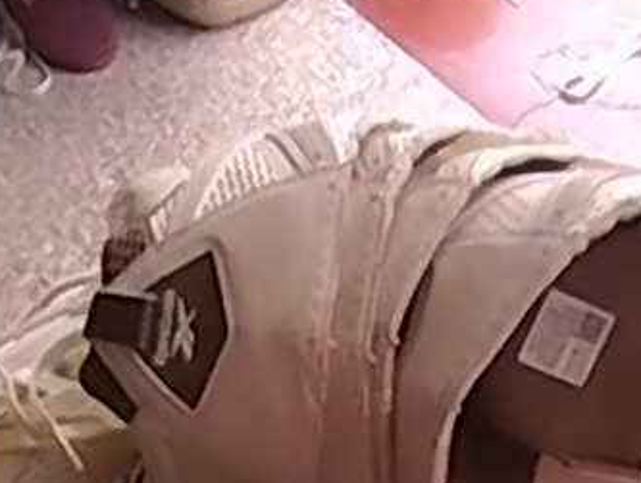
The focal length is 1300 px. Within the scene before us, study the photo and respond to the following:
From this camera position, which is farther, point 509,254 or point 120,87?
point 120,87

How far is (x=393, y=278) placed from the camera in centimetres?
37.9

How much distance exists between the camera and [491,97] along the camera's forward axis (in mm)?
1455

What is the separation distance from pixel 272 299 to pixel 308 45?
3.862 feet

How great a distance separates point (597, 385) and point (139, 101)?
1118 mm

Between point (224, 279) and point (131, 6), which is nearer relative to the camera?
point (224, 279)

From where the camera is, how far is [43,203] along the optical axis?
1368mm

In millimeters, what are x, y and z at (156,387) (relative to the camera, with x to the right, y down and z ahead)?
(-48, 43, 383)

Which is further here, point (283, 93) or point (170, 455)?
point (283, 93)

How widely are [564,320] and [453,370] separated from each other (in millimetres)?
67

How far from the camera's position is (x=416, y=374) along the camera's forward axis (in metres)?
0.370

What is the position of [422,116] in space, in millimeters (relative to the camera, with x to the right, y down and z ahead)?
(114, -140, 1460)

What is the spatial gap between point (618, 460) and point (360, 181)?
12.7 centimetres

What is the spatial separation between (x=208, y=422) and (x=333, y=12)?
1.245 meters

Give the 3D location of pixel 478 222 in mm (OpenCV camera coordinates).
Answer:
(48, -6, 391)

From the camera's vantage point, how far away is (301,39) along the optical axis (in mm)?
1540

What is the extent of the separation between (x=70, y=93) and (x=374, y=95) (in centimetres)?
34.8

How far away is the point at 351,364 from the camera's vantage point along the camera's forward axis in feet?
1.212

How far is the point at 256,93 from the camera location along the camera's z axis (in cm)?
146.2

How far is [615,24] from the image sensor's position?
58.71 inches

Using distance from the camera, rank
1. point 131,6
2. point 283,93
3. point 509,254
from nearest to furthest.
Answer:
point 509,254, point 283,93, point 131,6

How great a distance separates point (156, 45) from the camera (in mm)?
1568

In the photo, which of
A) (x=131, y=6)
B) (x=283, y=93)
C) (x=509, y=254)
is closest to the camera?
(x=509, y=254)
